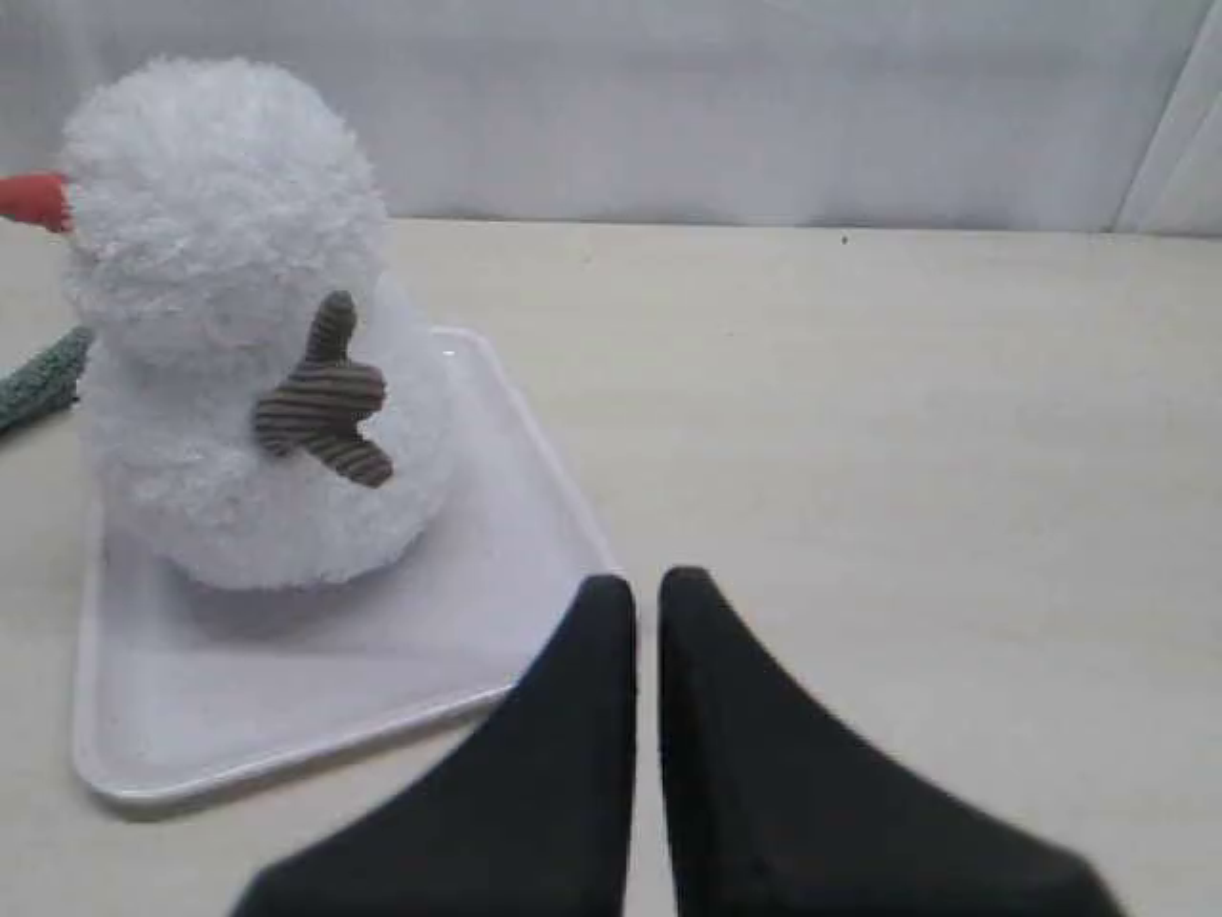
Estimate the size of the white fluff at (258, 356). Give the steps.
Physical span ~ 18.3 cm
Edges: (227, 62), (283, 584)
Apparent span = sqrt((283 - 227)**2 + (584 - 62)**2) = 525 px
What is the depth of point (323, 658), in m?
0.350
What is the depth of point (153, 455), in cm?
31.4
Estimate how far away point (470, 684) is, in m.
0.343
